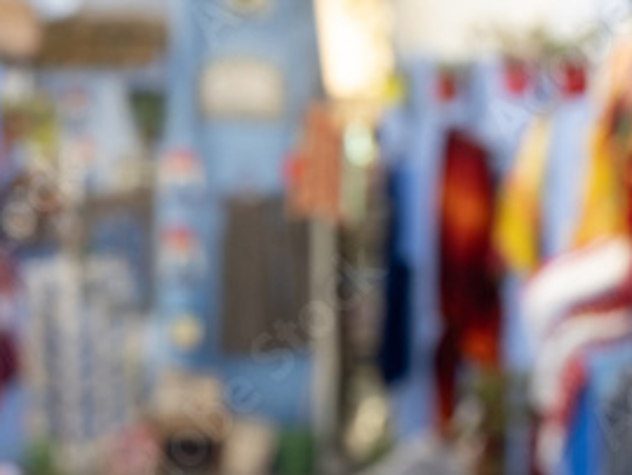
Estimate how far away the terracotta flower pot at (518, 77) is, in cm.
966.8
